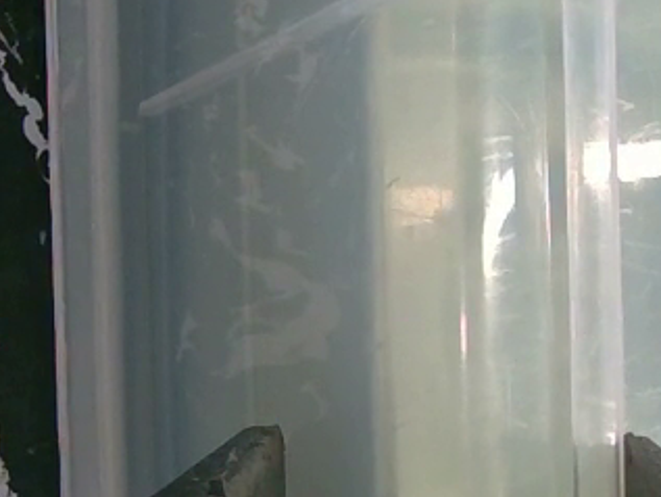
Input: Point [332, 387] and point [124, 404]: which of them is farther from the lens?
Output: point [124, 404]
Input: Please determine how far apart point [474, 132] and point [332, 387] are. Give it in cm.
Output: 4.5 cm
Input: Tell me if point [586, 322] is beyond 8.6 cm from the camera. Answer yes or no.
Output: yes
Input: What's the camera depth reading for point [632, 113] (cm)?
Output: 16.1 cm
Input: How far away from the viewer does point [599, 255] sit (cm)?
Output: 14.6 cm
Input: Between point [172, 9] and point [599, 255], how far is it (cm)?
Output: 9.5 cm
